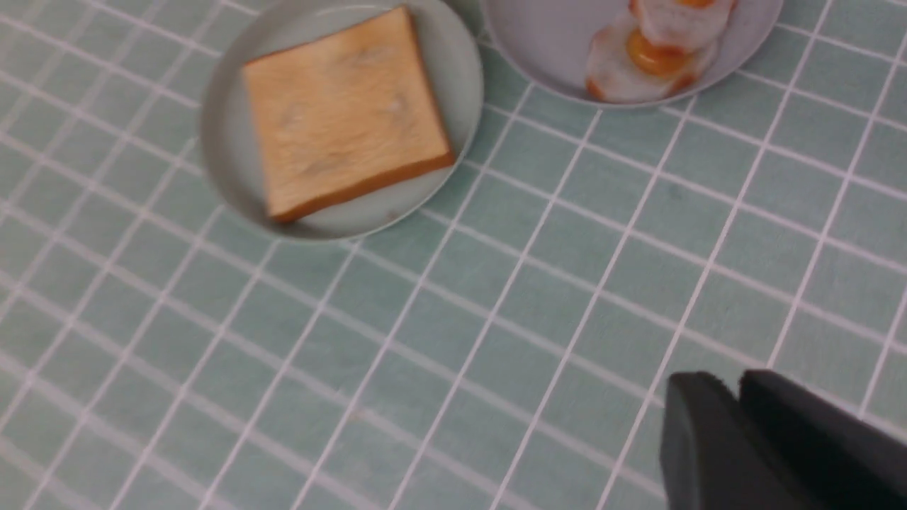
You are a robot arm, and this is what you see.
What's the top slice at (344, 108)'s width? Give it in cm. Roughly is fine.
12
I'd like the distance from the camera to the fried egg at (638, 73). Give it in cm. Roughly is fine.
40
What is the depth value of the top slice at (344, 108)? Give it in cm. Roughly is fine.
41
